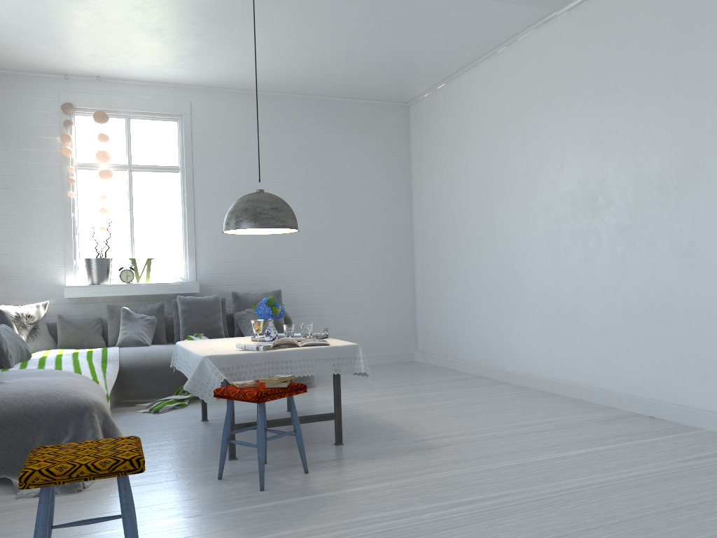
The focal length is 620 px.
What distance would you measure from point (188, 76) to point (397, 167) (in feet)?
10.0

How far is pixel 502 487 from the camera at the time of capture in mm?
3457

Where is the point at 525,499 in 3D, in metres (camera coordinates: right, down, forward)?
(0.88, 1.15, 3.26)

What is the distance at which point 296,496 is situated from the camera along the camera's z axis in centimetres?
343

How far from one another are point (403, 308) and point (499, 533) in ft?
19.8

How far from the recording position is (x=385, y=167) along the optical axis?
345 inches

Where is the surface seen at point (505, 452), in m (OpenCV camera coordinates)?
(0.98, 1.15, 4.15)

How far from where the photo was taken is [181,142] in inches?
305

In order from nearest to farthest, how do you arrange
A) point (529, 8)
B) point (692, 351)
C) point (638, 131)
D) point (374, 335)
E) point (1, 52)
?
1. point (692, 351)
2. point (638, 131)
3. point (529, 8)
4. point (1, 52)
5. point (374, 335)

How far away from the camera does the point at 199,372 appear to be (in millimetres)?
4116

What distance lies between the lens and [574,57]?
5747 millimetres

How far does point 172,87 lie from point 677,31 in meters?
5.61

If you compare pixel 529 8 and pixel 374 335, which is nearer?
pixel 529 8

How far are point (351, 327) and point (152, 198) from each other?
3.09m

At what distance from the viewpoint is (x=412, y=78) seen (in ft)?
25.5

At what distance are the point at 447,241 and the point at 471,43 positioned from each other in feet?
7.98

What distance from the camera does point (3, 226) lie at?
22.9 ft

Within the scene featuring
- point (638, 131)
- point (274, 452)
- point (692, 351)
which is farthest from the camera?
point (638, 131)

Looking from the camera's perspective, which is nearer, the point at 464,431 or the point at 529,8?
the point at 464,431

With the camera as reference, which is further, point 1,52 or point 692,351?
point 1,52

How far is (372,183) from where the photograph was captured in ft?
28.5

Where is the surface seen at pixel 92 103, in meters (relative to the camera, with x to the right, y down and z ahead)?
(-3.15, -2.09, 7.34)

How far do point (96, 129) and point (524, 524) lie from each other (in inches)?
262
